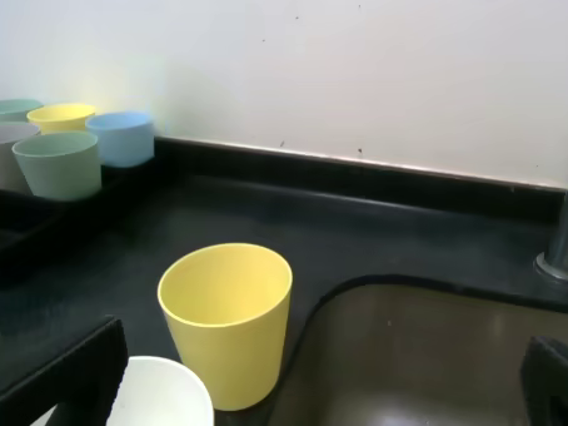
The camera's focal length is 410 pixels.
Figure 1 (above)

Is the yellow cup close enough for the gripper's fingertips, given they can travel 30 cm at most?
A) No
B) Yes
B
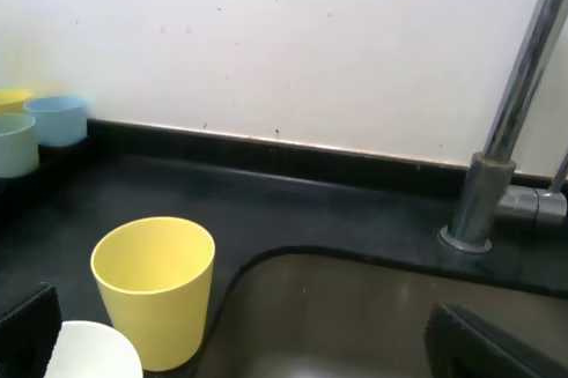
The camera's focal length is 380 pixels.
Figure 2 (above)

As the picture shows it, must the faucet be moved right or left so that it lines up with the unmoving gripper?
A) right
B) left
B
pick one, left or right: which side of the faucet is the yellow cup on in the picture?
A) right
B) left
B
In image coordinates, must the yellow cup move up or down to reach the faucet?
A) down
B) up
B
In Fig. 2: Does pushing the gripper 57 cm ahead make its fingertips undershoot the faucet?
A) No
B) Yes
A
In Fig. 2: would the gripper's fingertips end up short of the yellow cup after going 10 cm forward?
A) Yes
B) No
A
